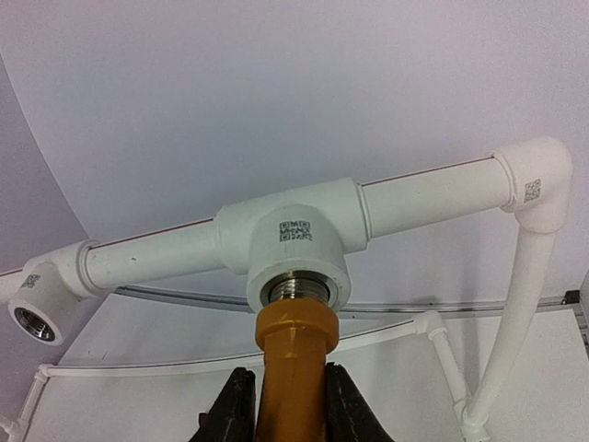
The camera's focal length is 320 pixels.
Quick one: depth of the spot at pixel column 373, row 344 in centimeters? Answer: About 49.4cm
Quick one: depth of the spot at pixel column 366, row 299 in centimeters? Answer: About 58.4cm
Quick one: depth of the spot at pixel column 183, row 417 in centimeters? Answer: About 45.5cm
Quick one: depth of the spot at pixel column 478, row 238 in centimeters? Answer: About 43.4cm
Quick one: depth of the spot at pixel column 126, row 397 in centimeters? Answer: About 50.8cm
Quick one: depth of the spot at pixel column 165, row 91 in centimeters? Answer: About 44.4cm
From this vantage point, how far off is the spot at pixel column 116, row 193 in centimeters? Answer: About 63.0cm
